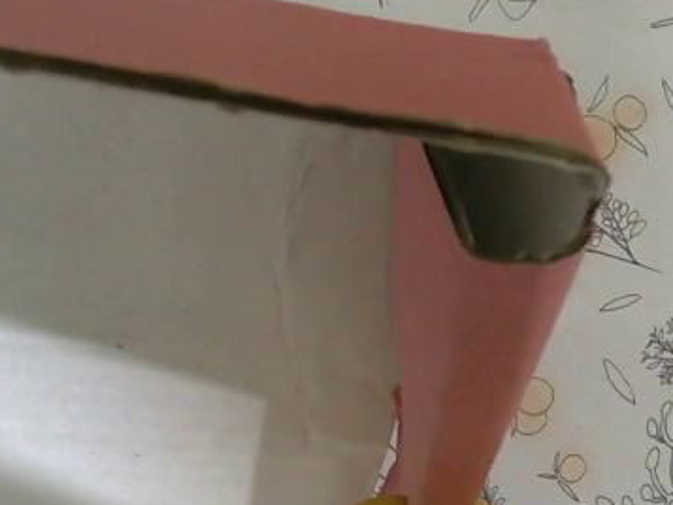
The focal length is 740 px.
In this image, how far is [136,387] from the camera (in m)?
0.141

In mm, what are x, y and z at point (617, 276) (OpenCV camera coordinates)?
(66, 5, 166)

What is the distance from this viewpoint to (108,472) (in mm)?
144

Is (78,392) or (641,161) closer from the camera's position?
(78,392)

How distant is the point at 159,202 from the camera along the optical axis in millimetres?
133

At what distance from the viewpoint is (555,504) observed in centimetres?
16.7

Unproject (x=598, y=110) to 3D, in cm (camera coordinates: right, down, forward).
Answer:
(6.0, -3.3, 16.3)

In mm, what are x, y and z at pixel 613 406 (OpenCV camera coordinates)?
(65, 36, 168)

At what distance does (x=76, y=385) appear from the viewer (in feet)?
0.456

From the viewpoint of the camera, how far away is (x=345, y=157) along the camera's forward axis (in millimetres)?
133

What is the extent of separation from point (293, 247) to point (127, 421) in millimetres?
45

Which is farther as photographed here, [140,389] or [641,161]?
[641,161]

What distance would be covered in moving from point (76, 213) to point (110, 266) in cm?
1.1

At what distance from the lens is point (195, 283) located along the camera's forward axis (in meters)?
0.137

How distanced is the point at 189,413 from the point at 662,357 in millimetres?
109

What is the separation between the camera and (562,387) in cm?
16.5

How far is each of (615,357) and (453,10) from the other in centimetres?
8.7

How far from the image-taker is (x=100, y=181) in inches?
5.15

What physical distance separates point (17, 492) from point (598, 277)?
12.8 centimetres

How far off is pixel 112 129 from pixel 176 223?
19 millimetres
